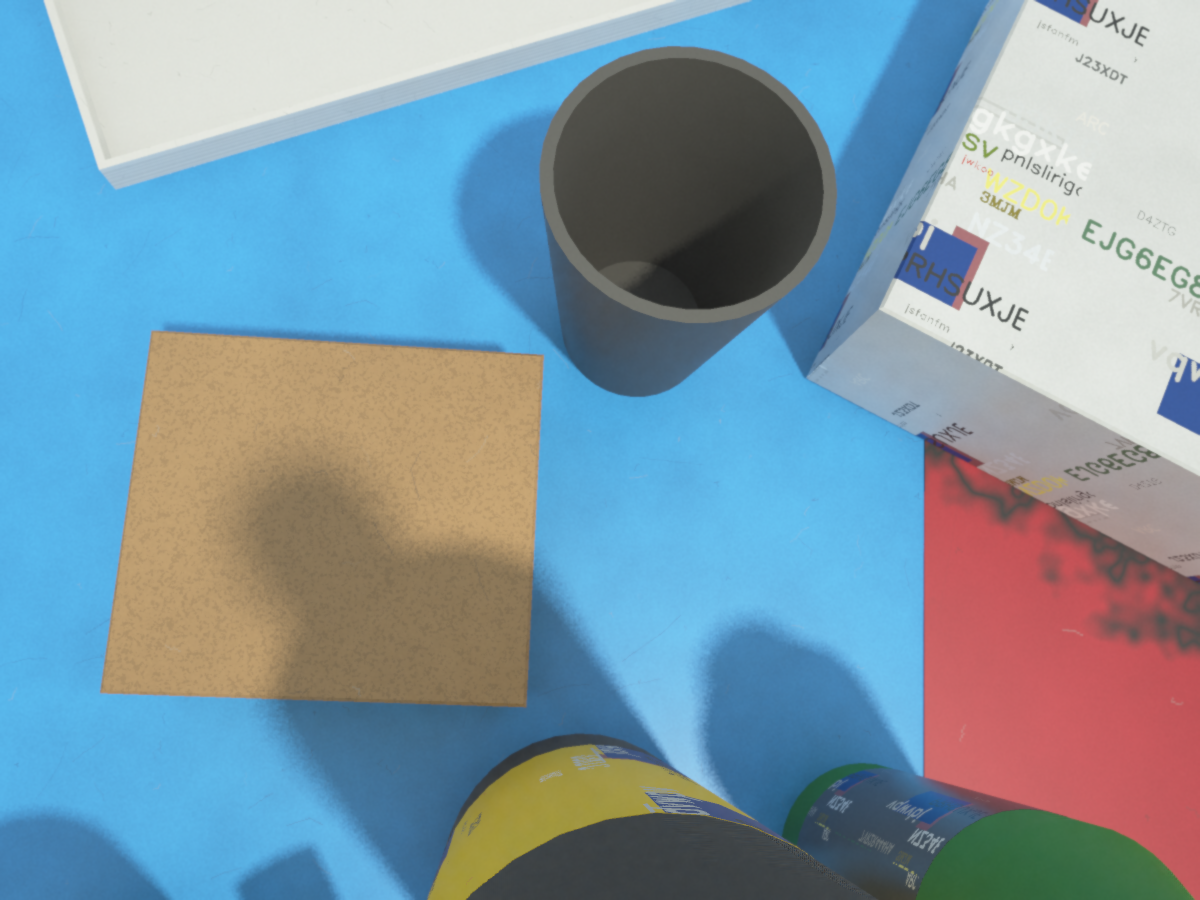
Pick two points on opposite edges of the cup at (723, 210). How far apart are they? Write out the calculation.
True size ≈ 6.5 cm
Endpoints: (547, 238), (836, 193)
Size in pixels = √((836 − 547)² + (238 − 193)²) = 292 px
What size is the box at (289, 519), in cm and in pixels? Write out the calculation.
True size ≈ 9.7 cm
Endpoints: (126, 511), (534, 532)
Size in pixels = √((534 − 126)² + (532 − 511)²) = 409 px
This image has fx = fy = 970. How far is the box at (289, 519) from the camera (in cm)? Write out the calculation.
Depth = focal length × true size / size in pixels = 970 × 9.7 / 409 = 23.0 cm
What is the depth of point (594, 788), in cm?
16.0
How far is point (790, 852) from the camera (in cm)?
11.5
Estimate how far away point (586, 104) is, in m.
0.217
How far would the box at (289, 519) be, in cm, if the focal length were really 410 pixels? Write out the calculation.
Depth = focal length × true size / size in pixels = 410 × 9.7 / 409 = 9.7 cm
